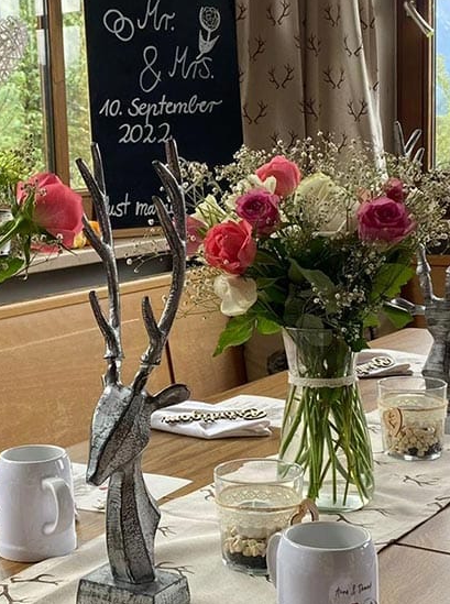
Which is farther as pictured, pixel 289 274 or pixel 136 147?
pixel 136 147

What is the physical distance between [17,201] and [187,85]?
102 inches

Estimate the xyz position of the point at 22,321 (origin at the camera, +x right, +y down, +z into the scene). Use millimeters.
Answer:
(-491, 48, 2848)

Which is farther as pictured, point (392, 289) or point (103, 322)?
point (392, 289)

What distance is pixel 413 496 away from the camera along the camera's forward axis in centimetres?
159

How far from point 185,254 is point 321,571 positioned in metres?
0.37

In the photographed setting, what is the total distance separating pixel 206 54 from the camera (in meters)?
3.60

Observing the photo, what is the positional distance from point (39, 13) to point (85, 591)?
8.02 ft

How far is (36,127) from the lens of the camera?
335 cm

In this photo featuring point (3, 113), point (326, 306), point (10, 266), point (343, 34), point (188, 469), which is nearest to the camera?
point (10, 266)

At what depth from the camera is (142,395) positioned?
1166mm

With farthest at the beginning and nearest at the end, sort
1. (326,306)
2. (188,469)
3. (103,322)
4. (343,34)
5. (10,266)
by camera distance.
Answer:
(343,34) > (188,469) > (326,306) > (103,322) > (10,266)

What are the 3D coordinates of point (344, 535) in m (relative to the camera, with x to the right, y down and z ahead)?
(0.11, 0.21, 1.08)

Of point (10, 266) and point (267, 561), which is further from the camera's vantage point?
point (267, 561)

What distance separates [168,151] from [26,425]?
1588mm

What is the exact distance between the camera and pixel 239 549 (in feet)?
4.33

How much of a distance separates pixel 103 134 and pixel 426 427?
1.85 metres

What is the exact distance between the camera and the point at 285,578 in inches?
41.4

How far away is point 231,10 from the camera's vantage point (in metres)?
3.69

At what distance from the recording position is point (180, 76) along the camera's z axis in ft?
11.6

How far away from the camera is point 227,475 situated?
1.38 metres

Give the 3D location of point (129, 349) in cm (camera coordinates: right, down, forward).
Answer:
(-25, 12, 308)

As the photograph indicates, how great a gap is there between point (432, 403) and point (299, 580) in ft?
2.52
